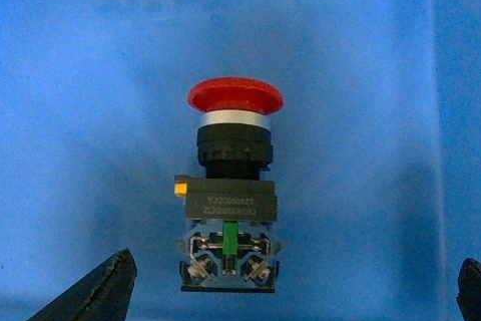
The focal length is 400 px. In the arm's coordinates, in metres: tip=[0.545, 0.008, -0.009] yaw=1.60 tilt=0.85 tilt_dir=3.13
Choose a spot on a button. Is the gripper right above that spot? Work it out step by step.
Button: pixel (231, 196)
Going straight down, the gripper lands at: (273, 267)
Gap right in the picture ≈ -0.015 m
Gap up in the picture ≈ 0.023 m
Picture right, in the arm's axes = (cos(yaw), sin(yaw)) = (cos(1.60), sin(1.60)) = (-0.029, 1.000)
Picture up, in the arm's axes = (-sin(yaw), cos(yaw)) = (-1.000, -0.029)
Move = gap right × picture right + gap up × picture up = -0.015 × (-0.029, 1.000) + 0.023 × (-1.000, -0.029) = (-0.023, -0.016) m
Goal = tip + move = (0.545, 0.008) + (-0.023, -0.016) = (0.522, -0.008) m
Distance to move = √((-0.023)² + (-0.016)²) = 0.028 m
Lined up (within 0.02 m)? 0.028 ≥ 0.02, so no
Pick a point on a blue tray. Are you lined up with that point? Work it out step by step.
Blue tray: pixel (35, 176)
Going straight down, the gripper lands at: (273, 267)
Gap right in the picture ≈ -0.099 m
Gap up in the picture ≈ 0.039 m
Picture right, in the arm's axes = (cos(yaw), sin(yaw)) = (cos(1.60), sin(1.60)) = (-0.029, 1.000)
Picture up, in the arm's axes = (-sin(yaw), cos(yaw)) = (-1.000, -0.029)
Move = gap right × picture right + gap up × picture up = -0.099 × (-0.029, 1.000) + 0.039 × (-1.000, -0.029) = (-0.036, -0.100) m
Goal = tip + move = (0.545, 0.008) + (-0.036, -0.100) = (0.509, -0.092) m
Distance to move = √((-0.036)² + (-0.100)²) = 0.106 m
Lined up (within 0.02 m)? 0.106 ≥ 0.02, so no
